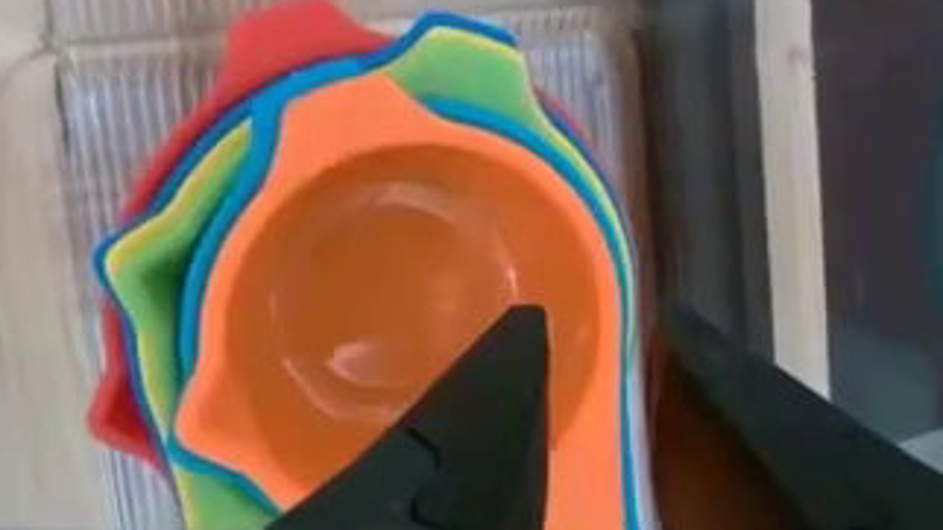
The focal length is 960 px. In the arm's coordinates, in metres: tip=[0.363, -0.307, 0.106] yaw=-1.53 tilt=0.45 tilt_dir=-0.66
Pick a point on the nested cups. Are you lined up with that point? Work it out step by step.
Nested cups: pixel (352, 314)
Where the gripper would land: (512, 302)
Gap right in the image ≈ -0.023 m
Gap up in the image ≈ -0.001 m
Image right, in the arm's axes = (cos(yaw), sin(yaw)) = (cos(-1.53), sin(-1.53)) = (0.041, -0.999)
Image up, in the arm's axes = (-sin(yaw), cos(yaw)) = (0.999, 0.041)
Move = gap right * image right + gap up * image up = -0.023 * (0.041, -0.999) + (-0.001) * (0.999, 0.041) = (-0.002, 0.023) m
Goal = tip + move = (0.363, -0.307) + (-0.002, 0.023) = (0.361, -0.284) m
Distance to move = sqrt((-0.002)^2 + 0.023^2) = 0.023 m
Lined up (within 0.02 m)? 0.023 >= 0.02, so no
